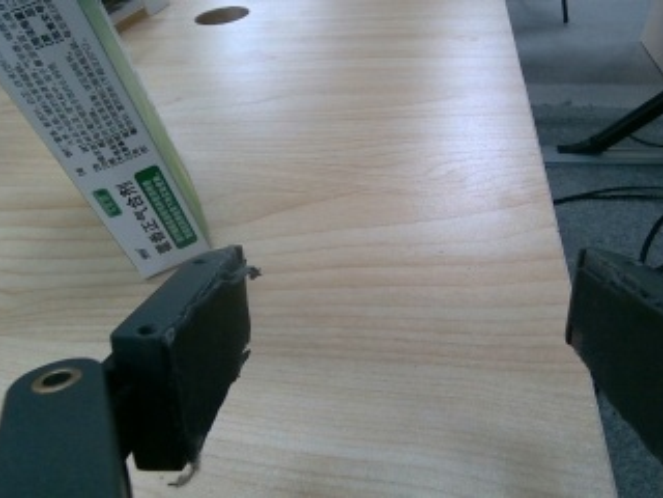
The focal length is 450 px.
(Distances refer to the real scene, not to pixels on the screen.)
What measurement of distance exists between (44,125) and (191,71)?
0.214 meters

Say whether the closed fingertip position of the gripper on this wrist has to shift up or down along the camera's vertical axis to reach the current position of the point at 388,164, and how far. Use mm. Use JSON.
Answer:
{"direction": "up", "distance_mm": 47}

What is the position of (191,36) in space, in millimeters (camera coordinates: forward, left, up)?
(385, 116, 177)

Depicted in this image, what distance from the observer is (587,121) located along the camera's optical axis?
135.8 centimetres

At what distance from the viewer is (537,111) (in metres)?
1.437

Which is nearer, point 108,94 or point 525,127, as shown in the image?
point 108,94

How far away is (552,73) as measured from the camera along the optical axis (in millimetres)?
1622

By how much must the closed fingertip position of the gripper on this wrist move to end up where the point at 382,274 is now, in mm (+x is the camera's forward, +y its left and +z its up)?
(54, 0, -3)

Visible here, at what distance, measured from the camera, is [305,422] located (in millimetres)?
129

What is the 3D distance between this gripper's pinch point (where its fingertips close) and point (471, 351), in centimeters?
4.4

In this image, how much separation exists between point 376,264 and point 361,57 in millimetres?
200

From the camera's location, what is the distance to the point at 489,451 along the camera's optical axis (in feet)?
0.378

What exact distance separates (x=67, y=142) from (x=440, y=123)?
171mm

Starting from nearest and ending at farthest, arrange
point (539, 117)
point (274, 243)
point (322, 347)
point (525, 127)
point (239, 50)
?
point (322, 347), point (274, 243), point (525, 127), point (239, 50), point (539, 117)

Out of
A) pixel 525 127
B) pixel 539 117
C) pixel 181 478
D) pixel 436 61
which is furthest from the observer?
pixel 539 117

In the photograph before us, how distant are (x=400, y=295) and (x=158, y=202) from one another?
0.091 metres

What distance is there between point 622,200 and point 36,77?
1.240 m

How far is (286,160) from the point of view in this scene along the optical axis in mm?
229

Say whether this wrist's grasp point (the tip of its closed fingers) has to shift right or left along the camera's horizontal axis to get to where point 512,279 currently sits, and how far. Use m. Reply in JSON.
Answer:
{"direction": "right", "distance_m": 0.045}

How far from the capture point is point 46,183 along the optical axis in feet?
0.796

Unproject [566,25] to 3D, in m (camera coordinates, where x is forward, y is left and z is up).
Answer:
(1.935, -1.062, 1.008)

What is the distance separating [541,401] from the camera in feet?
0.402

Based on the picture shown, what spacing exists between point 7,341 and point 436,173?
0.589 feet

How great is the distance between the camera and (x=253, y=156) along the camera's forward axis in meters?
0.236

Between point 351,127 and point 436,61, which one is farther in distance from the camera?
point 436,61

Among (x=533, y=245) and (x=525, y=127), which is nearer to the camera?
(x=533, y=245)

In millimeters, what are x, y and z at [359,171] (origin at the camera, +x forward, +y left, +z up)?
(214, -14, 37)
